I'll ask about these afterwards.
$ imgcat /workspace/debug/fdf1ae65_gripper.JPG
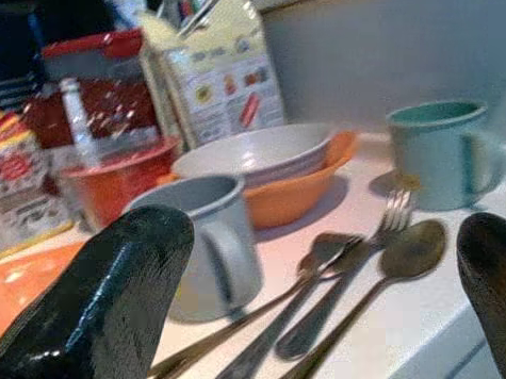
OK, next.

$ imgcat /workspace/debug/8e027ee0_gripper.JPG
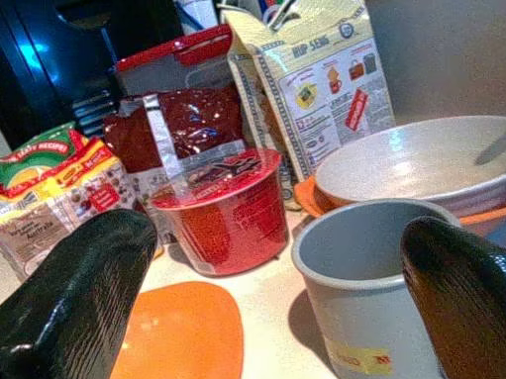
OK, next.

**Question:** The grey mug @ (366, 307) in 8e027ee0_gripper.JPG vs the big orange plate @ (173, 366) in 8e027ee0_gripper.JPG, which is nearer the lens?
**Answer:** The grey mug.

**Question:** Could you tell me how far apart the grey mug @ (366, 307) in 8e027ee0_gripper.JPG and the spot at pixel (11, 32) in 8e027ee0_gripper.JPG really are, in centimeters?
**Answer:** About 51.0 cm.

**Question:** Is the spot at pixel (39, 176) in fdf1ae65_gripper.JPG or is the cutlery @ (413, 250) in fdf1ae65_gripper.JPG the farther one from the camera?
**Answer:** The spot at pixel (39, 176) in fdf1ae65_gripper.JPG.

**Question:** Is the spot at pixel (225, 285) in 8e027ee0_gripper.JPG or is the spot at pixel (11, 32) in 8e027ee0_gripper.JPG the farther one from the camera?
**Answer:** The spot at pixel (11, 32) in 8e027ee0_gripper.JPG.

